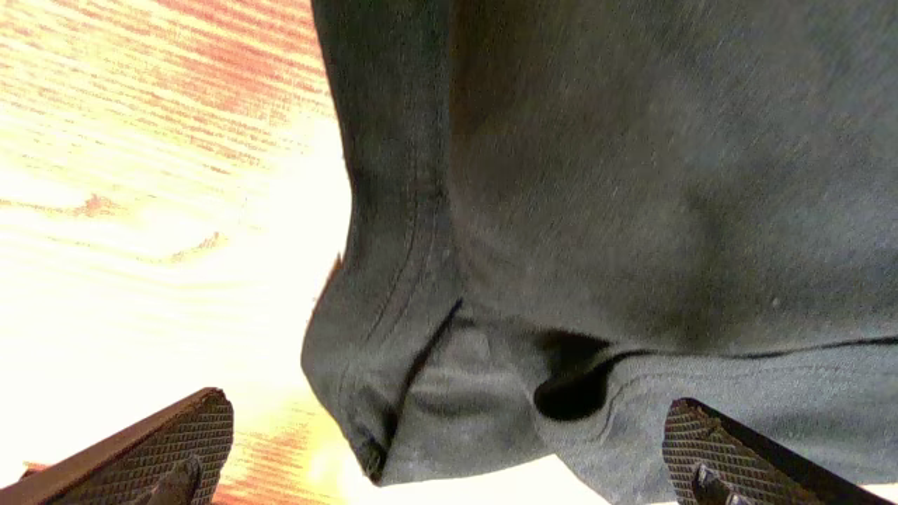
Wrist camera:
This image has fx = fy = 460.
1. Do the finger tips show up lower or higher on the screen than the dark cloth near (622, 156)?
Lower.
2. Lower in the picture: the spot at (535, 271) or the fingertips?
The fingertips.
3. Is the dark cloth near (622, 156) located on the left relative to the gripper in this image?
No.
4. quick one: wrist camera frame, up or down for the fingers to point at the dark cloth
Up.
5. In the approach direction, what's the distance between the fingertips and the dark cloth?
0.046 m.
